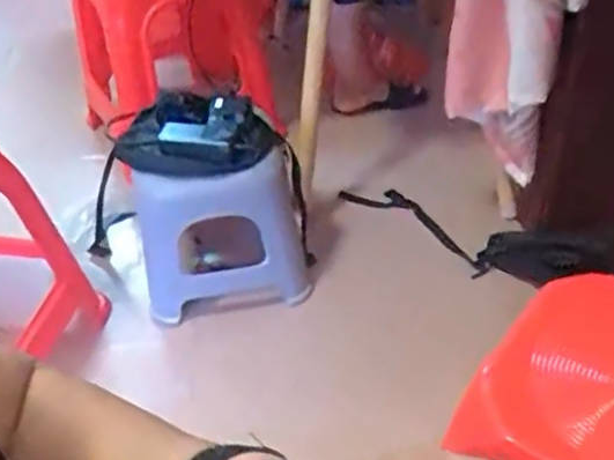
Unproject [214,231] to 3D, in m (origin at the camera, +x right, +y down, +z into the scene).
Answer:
(-0.176, 0.003, 1.392)

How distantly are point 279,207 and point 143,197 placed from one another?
0.771ft

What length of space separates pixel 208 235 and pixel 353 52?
615 mm

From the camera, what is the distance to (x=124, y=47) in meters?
1.474

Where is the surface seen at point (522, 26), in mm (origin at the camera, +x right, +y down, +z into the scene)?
(340, -323, 1150)

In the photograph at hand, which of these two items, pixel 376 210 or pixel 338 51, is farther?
pixel 338 51

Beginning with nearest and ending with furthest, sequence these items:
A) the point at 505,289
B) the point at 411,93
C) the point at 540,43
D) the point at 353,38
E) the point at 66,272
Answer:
the point at 540,43
the point at 66,272
the point at 505,289
the point at 353,38
the point at 411,93

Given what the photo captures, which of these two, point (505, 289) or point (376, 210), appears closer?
point (505, 289)

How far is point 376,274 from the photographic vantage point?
1525 mm

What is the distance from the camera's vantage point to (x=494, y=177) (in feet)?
5.124

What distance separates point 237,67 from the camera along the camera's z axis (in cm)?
163.7

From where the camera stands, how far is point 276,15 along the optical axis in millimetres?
2008

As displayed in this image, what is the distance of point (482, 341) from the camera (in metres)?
1.418

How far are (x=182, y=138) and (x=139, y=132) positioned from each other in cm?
8.9

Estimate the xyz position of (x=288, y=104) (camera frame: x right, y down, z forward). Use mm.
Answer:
(-53, -363, 2113)

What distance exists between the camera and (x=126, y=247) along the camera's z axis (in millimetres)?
1578

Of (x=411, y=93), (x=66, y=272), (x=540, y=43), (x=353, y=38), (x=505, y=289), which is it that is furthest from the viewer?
(x=411, y=93)

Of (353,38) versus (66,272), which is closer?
(66,272)

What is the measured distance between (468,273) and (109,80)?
88.8 centimetres

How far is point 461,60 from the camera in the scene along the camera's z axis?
4.073 ft

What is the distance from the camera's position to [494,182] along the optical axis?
1.566 meters

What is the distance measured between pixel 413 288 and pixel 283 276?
1.032ft

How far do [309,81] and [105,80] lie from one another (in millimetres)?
500
